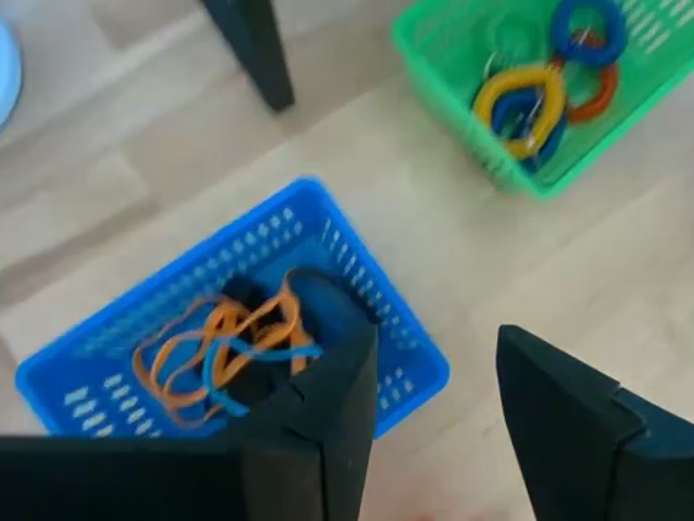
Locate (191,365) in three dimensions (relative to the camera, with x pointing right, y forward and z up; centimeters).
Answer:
(-7.8, 24.6, -5.3)

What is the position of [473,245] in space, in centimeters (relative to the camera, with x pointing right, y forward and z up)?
(7.4, 26.6, 0.9)

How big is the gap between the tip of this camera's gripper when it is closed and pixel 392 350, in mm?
154

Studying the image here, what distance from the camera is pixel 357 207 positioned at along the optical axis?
0.885 ft

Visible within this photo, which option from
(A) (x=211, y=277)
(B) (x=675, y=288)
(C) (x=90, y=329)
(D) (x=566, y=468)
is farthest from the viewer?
(B) (x=675, y=288)

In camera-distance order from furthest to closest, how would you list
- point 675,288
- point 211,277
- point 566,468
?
point 675,288 > point 211,277 > point 566,468

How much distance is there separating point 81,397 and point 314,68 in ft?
0.69

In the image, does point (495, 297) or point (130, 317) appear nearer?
point (130, 317)

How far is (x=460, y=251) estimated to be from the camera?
0.873 feet

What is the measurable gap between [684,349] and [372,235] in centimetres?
19.8

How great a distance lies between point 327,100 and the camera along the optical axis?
276 millimetres

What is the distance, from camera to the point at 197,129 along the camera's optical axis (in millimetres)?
275

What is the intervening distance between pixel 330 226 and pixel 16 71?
20.0 centimetres

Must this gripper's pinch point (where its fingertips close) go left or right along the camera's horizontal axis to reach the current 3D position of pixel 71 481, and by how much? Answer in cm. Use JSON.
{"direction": "left", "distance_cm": 4.2}

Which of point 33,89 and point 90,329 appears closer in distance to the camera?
point 90,329

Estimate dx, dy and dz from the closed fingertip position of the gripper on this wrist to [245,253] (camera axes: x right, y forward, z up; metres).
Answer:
(-0.071, 0.131, 0.023)

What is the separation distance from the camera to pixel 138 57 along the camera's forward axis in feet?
0.92

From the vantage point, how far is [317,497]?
0.181ft

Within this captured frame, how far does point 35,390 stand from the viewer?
0.21 m

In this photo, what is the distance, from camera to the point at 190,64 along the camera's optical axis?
0.28m

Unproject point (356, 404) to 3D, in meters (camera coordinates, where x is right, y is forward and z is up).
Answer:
(0.002, 0.076, -0.023)

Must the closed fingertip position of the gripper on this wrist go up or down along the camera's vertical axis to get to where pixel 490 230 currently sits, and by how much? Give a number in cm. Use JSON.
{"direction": "up", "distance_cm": 3.7}

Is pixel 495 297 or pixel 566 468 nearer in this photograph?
pixel 566 468

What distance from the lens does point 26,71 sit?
0.28 meters

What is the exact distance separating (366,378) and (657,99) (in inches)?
8.71

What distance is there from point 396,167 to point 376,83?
52 millimetres
